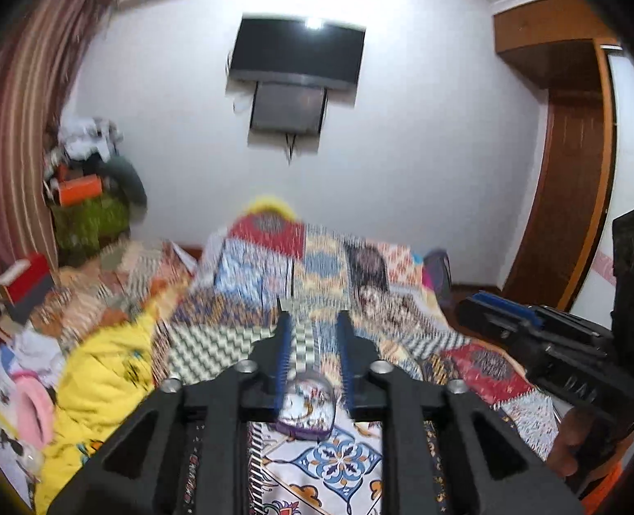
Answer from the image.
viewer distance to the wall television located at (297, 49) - 1.04 meters
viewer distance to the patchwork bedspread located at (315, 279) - 0.73 meters
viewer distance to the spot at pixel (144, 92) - 1.06 meters
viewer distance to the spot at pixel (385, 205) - 1.57 meters
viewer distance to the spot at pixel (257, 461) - 0.22 meters
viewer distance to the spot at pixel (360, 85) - 1.22 meters
